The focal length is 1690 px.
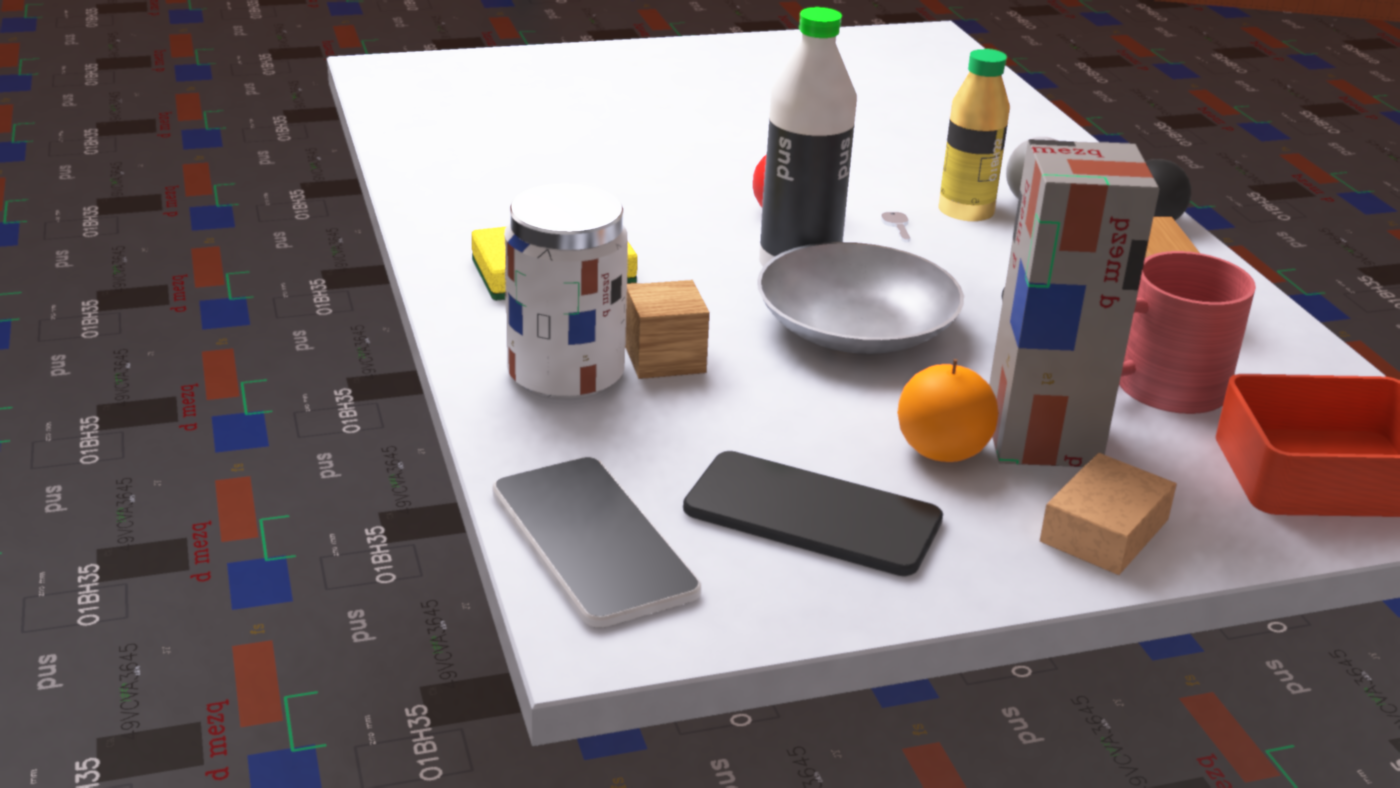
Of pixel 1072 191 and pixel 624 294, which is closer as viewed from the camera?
pixel 1072 191

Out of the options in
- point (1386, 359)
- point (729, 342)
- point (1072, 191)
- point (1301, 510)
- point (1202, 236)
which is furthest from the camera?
point (1386, 359)

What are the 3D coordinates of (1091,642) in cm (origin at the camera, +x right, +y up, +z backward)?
(23.0, -14.6, -99.7)

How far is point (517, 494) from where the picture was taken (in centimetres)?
104.6

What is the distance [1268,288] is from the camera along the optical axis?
1351 mm

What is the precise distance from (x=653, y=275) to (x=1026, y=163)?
35.4cm

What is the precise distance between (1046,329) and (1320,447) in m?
0.232

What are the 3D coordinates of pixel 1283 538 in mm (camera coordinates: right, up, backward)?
(364, -90, -1059)

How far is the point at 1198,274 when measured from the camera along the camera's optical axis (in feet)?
3.961

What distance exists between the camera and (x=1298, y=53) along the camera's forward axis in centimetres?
422.6

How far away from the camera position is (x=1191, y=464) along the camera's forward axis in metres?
1.126

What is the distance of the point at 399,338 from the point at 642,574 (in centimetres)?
189.6

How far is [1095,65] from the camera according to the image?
4084 millimetres

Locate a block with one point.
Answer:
(666, 329)

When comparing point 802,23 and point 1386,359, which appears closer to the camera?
point 802,23

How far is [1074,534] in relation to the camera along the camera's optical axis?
102.4 cm

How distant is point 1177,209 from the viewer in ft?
4.630

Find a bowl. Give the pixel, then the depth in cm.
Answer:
[860,296], 129.8 cm

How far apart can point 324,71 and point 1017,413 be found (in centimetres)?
300.8
